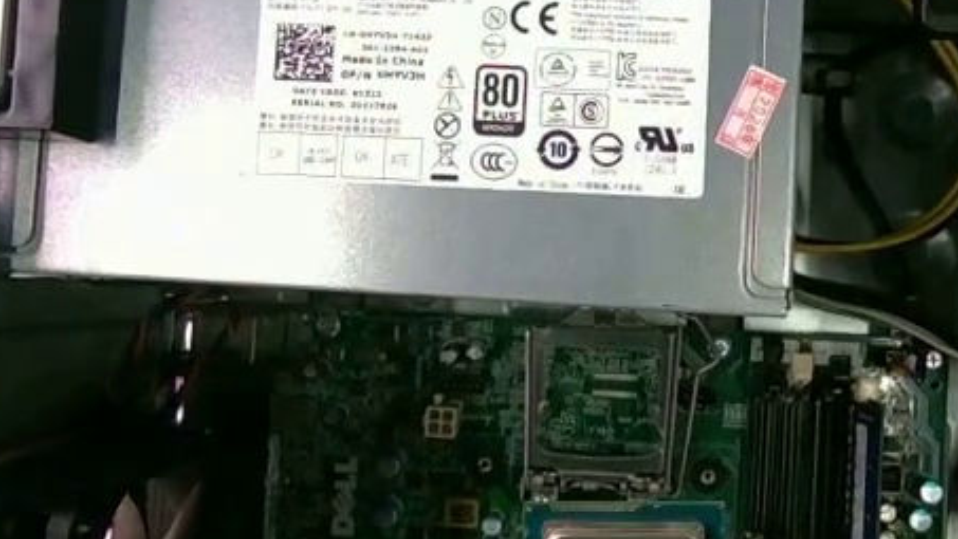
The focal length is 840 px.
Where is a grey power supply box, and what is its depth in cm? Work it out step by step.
Pixel: (430, 66)
Opposite edges: (126, 46), (797, 87)
Span in pixels = √((797 − 126)² + (87 − 46)²) = 672 px
Physical span ≈ 11.6 cm
Depth = focal length × physical span ÷ span in pixels = 840 × 11.6 ÷ 672 = 14.5 cm
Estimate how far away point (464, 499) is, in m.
0.278
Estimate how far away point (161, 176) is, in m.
0.142
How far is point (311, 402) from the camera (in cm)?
28.2
